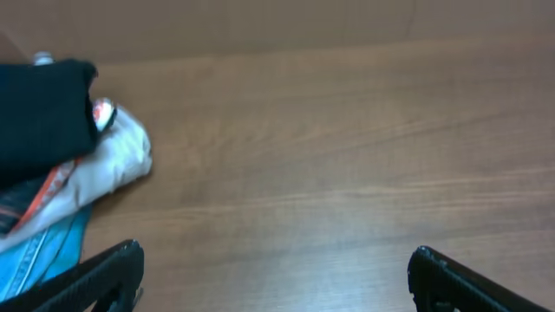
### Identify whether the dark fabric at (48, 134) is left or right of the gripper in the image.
Left!

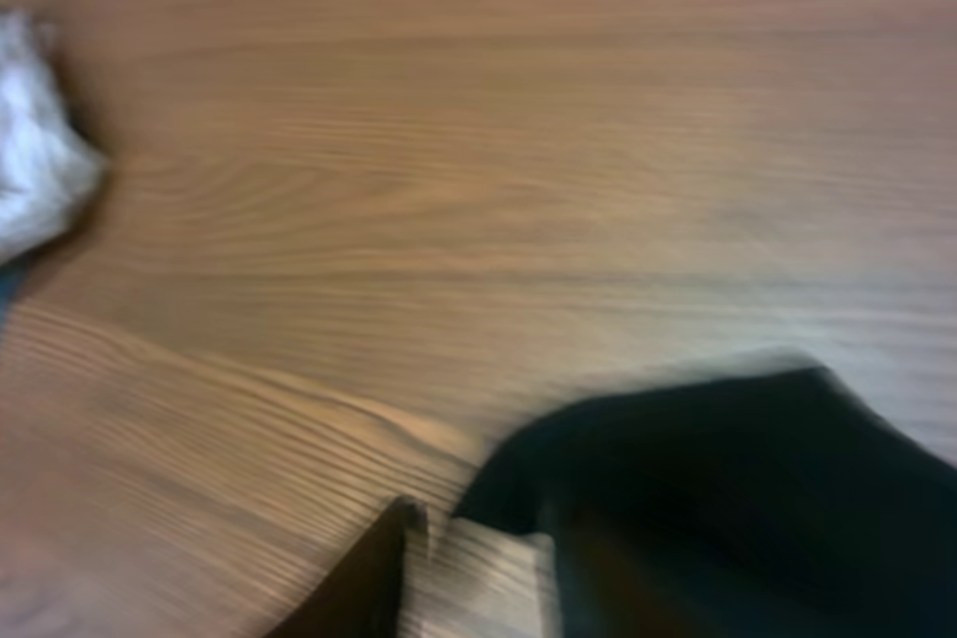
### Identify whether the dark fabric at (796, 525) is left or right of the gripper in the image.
Right!

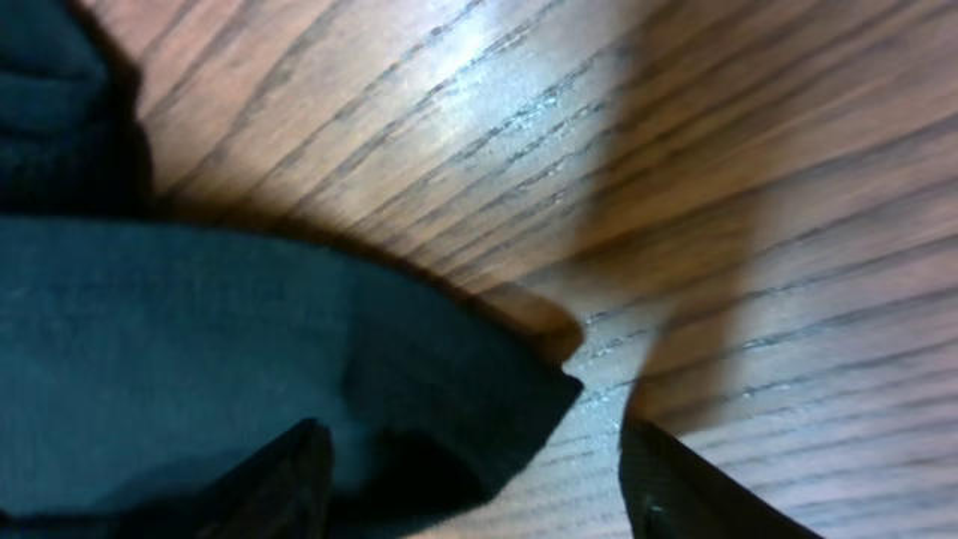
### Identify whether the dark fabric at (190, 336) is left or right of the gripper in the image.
Left!

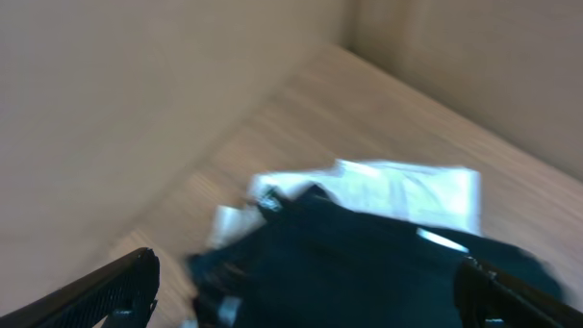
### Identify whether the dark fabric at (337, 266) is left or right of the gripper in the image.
Right!

